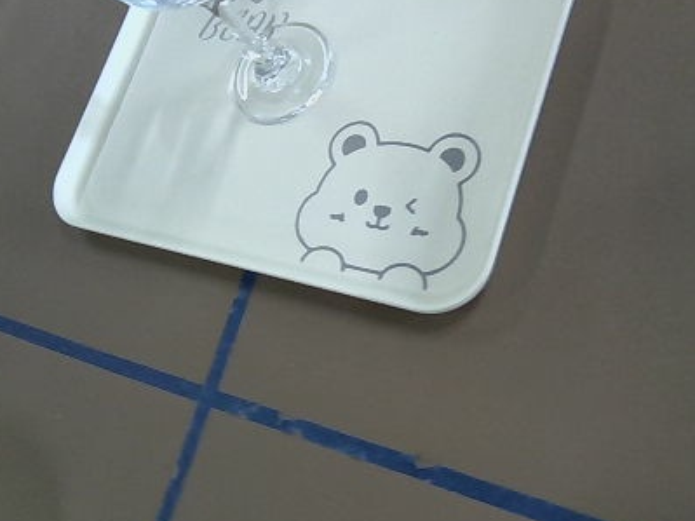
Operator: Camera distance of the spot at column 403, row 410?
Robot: Maybe 404 mm.
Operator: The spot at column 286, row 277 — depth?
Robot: Maybe 446 mm.
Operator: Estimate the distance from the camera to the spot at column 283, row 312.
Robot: Its depth is about 453 mm.
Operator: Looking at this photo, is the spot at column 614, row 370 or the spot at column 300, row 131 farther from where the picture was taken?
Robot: Looks like the spot at column 300, row 131.
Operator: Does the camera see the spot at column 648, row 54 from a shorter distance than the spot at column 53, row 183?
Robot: yes
